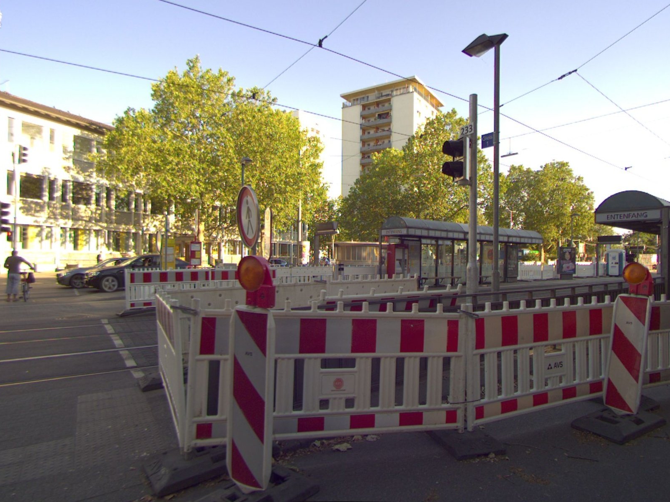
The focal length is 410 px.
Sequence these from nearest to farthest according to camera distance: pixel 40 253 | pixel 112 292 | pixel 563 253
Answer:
pixel 112 292, pixel 563 253, pixel 40 253

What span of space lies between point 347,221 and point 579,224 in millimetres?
40607

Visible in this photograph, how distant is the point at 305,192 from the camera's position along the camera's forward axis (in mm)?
42995

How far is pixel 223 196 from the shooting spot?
1306 inches

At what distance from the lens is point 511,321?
3587 mm

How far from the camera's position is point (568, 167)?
228 feet

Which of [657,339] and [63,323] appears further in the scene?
[63,323]

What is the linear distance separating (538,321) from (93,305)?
1262 centimetres

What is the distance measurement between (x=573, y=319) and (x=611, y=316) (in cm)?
36

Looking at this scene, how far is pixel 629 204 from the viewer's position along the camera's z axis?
34.8 ft

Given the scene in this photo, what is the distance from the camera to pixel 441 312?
331cm

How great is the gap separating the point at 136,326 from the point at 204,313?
465cm

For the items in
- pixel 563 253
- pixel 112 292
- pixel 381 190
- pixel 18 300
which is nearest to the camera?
pixel 18 300

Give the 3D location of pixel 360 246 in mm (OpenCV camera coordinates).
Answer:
(2637, -474, 42212)

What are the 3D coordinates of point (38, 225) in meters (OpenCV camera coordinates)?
(-23.10, -1.88, 32.66)

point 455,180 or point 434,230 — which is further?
point 434,230

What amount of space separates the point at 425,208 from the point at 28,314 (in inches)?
1656

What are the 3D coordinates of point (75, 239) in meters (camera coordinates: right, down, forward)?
(-21.83, -0.97, 35.22)

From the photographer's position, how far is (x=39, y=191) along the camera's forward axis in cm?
3474

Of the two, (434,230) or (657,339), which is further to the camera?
(434,230)

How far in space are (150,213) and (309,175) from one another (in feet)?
53.4

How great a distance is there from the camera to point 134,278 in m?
10.7

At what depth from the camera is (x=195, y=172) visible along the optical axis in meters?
31.0
